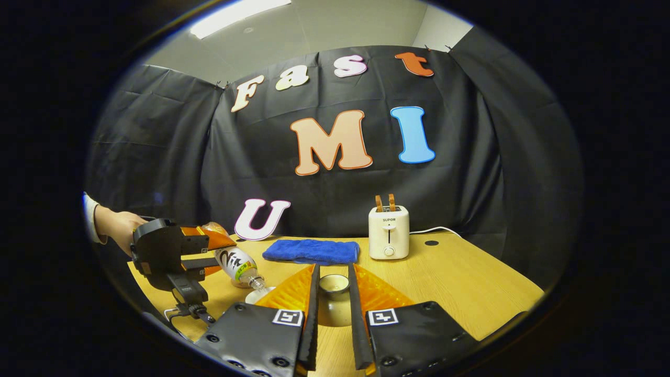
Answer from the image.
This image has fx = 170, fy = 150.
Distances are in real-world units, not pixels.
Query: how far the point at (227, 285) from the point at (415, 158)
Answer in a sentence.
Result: The point at (415, 158) lies at a distance from the point at (227, 285) of about 85.7 cm.
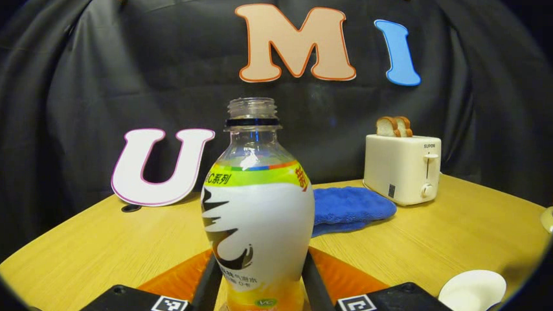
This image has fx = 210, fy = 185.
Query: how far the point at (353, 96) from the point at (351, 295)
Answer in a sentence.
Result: The point at (351, 295) lies at a distance from the point at (353, 96) of about 65.6 cm.
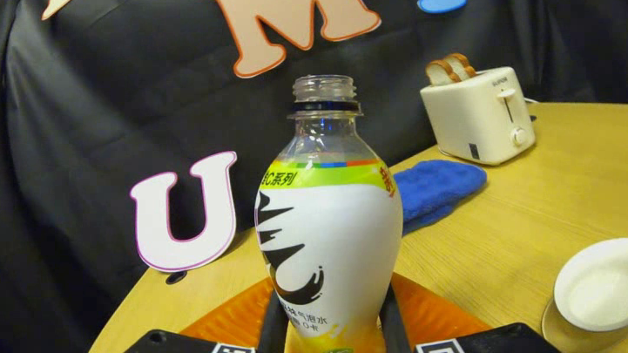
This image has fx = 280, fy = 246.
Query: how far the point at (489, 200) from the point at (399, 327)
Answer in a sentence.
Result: The point at (399, 327) lies at a distance from the point at (489, 200) of about 33.4 cm.
